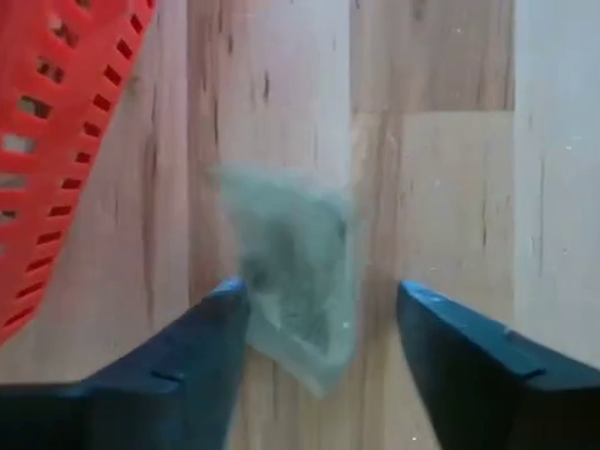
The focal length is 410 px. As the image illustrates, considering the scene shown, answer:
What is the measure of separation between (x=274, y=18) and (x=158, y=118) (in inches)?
1.63

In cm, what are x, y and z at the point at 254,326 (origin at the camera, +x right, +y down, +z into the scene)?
(-1.2, 2.8, 11.1)

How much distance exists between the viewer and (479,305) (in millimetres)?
112

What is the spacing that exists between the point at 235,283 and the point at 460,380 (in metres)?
0.056

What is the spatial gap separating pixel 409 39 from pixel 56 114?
0.290ft

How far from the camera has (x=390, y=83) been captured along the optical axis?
0.111 metres

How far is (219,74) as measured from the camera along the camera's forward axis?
110 mm

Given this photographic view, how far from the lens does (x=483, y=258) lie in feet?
0.368

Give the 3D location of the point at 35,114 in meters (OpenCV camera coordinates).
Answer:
(-0.050, -0.021, 0.075)

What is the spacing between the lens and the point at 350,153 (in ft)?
0.364

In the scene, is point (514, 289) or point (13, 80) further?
point (514, 289)

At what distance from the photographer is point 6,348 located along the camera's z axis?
0.108 meters

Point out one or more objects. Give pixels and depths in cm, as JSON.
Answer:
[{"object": "basket wall", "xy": [19, 175], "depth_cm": 7.4}, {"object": "blurred packet", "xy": [294, 281], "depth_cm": 11.1}]

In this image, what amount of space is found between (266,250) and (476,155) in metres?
0.062

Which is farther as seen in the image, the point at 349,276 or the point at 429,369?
the point at 349,276

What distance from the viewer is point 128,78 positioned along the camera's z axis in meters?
0.108

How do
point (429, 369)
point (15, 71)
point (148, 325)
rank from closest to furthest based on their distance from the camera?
point (15, 71), point (429, 369), point (148, 325)

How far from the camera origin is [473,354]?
72 mm
